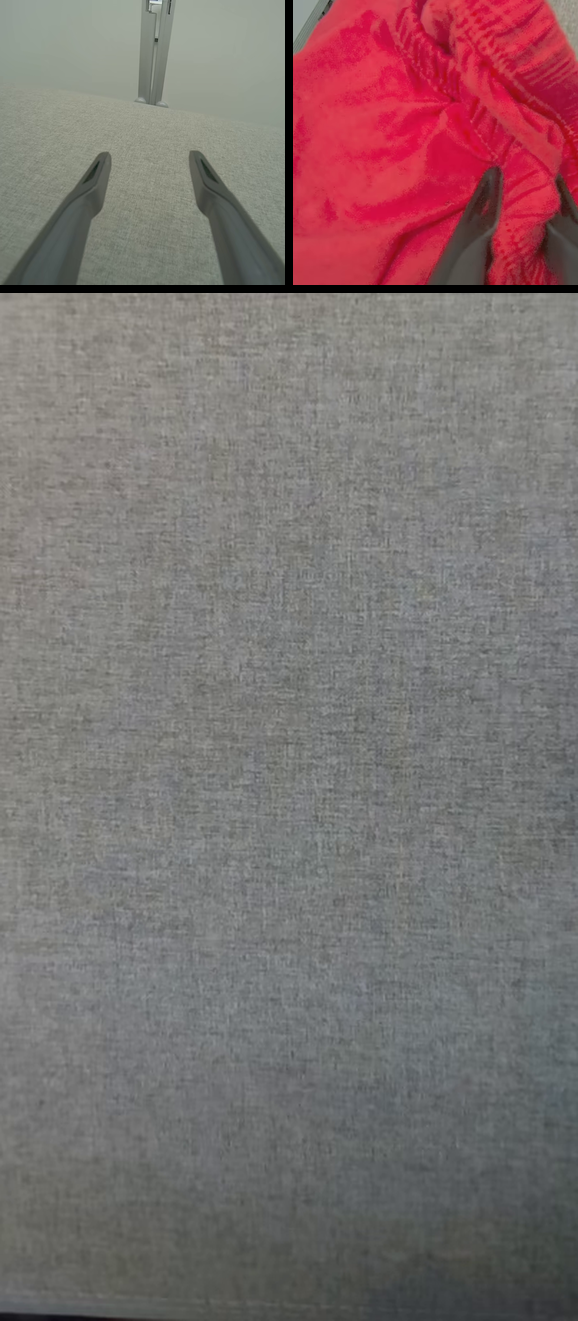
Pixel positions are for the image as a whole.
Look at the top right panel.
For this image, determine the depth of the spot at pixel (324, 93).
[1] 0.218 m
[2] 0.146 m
2
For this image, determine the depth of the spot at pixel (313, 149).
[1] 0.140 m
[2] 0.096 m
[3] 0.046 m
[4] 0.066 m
1
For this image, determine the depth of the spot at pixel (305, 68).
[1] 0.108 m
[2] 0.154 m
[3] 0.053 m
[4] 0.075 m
2
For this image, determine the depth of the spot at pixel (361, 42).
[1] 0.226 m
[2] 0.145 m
2
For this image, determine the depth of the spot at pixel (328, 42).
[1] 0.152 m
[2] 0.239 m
1
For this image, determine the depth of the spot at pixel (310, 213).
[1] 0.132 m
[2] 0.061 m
1
